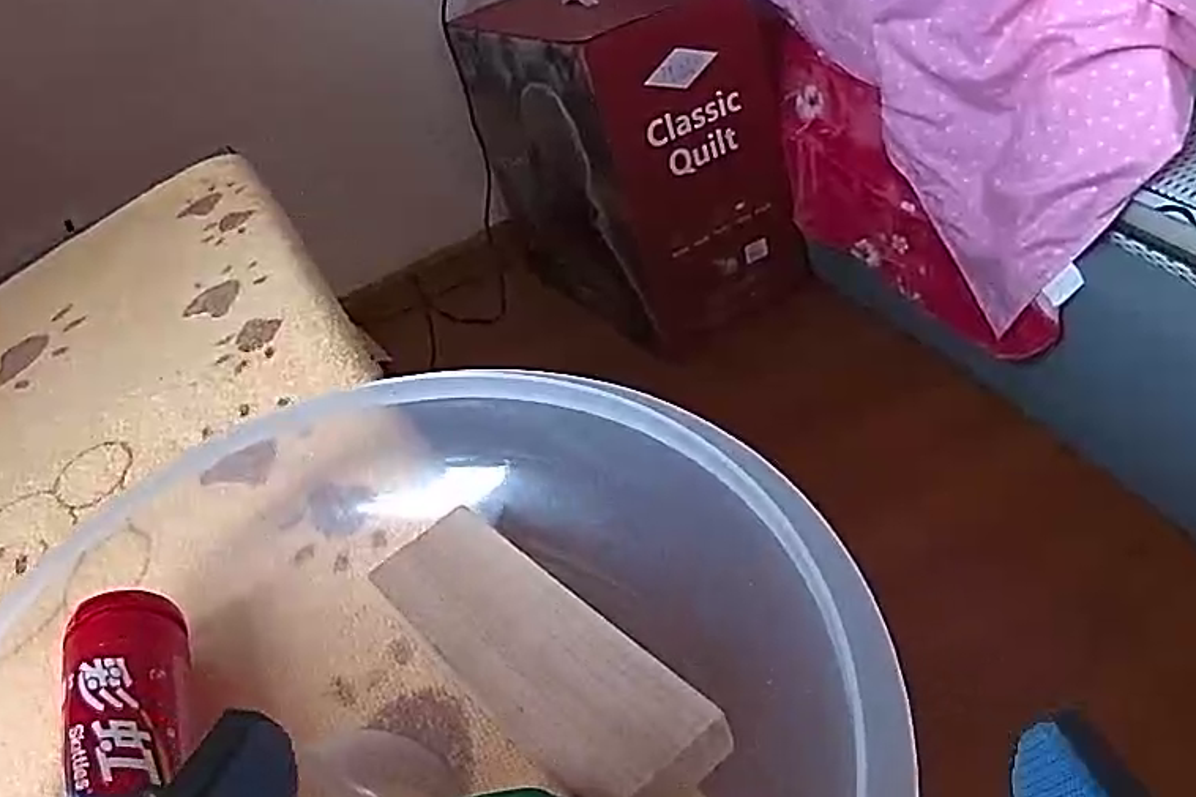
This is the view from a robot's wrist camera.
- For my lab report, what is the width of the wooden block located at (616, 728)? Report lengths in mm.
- 29mm, roughly.
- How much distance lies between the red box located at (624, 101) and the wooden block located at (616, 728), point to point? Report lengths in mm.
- It comes to 1193mm.
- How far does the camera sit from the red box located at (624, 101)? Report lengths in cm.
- It's roughly 124.7cm from the lens.
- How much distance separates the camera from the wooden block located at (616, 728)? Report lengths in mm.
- The depth is 173mm.
